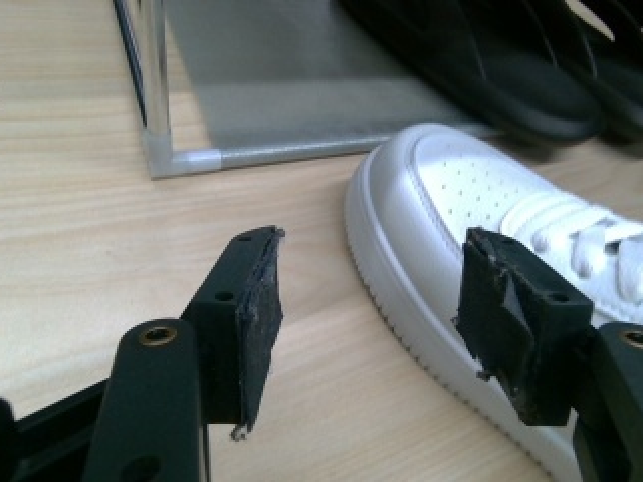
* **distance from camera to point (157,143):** 8.2 inches
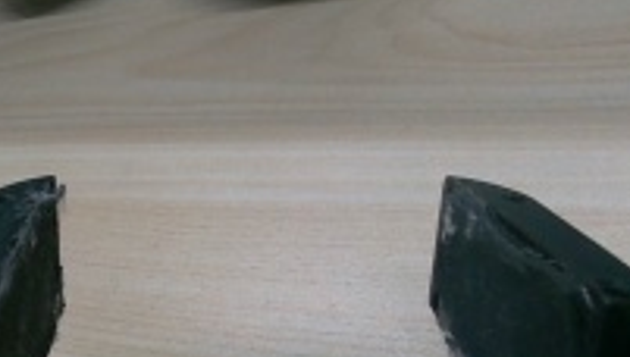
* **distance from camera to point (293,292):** 5.8 inches
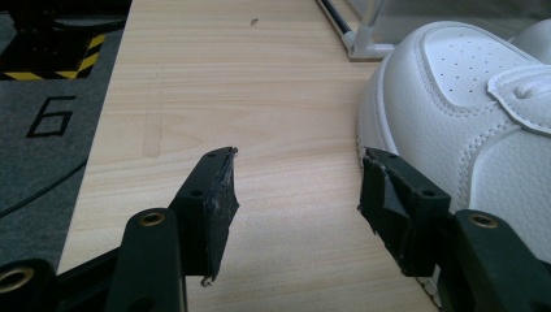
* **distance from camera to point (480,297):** 2.1 inches
